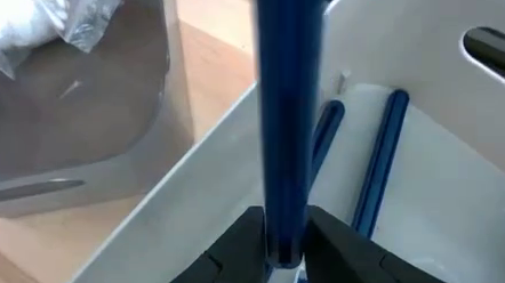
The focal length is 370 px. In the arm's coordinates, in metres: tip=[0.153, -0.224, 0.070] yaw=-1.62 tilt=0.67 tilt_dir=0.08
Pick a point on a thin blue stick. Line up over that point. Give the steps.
Thin blue stick: at (285, 96)
Where the gripper would land: (291, 225)
Gap right in the image ≈ -0.001 m
Gap up in the image ≈ 0.016 m
Image right, in the arm's axes = (cos(yaw), sin(yaw)) = (cos(-1.62), sin(-1.62)) = (-0.049, -0.999)
Image up, in the arm's axes = (-sin(yaw), cos(yaw)) = (0.999, -0.049)
Move = gap right * image right + gap up * image up = -0.001 * (-0.049, -0.999) + 0.016 * (0.999, -0.049) = (0.016, 0.000) m
New position = tip + move = (0.153, -0.224) + (0.016, 0.000) = (0.169, -0.224) m
Length of the move = sqrt(0.016^2 + 0.000^2) = 0.016 m
Lined up before the move (within 0.02 m)? 0.016 < 0.02, so yes
